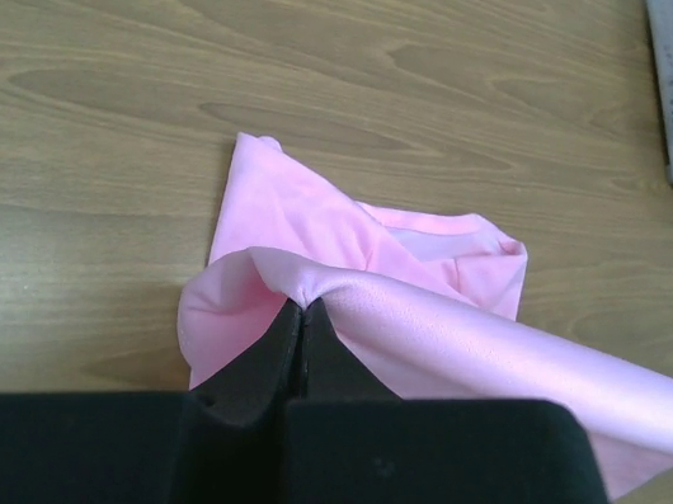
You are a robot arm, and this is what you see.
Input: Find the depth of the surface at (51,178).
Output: About 24.4 centimetres
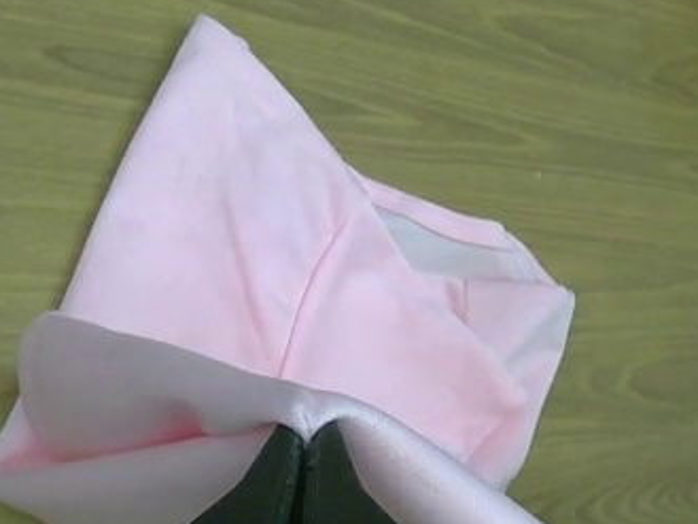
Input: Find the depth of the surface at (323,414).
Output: About 14.0 centimetres
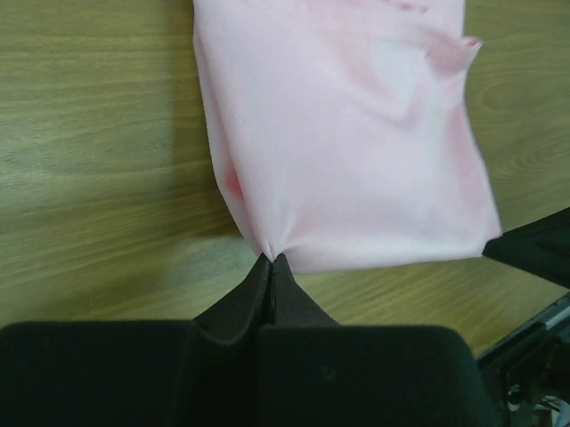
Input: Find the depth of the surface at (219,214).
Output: About 20.7 centimetres
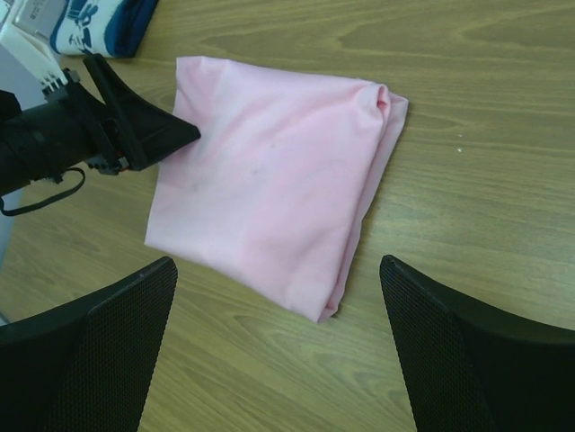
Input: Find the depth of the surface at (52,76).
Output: About 29.6 centimetres
